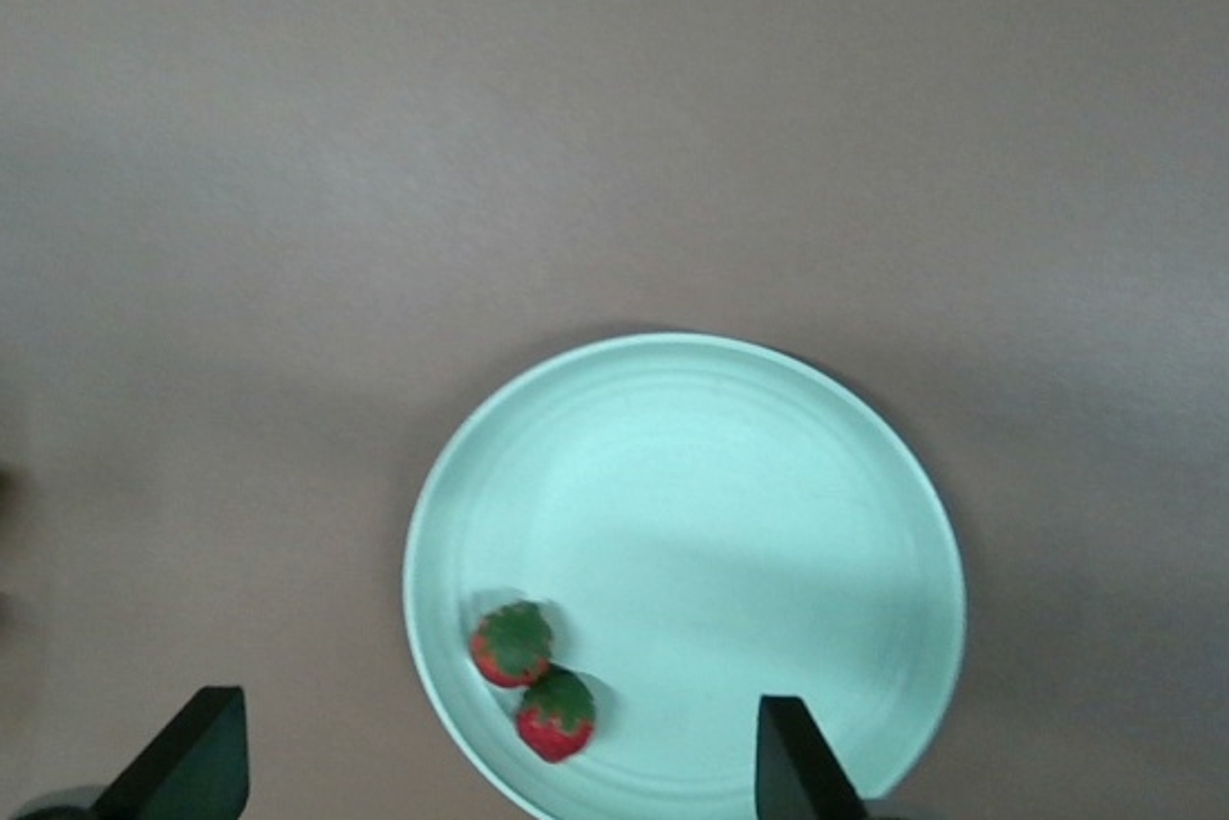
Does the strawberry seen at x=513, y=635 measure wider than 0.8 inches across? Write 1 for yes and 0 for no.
1

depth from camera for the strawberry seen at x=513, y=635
12.7 inches

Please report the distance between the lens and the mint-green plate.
12.8 inches

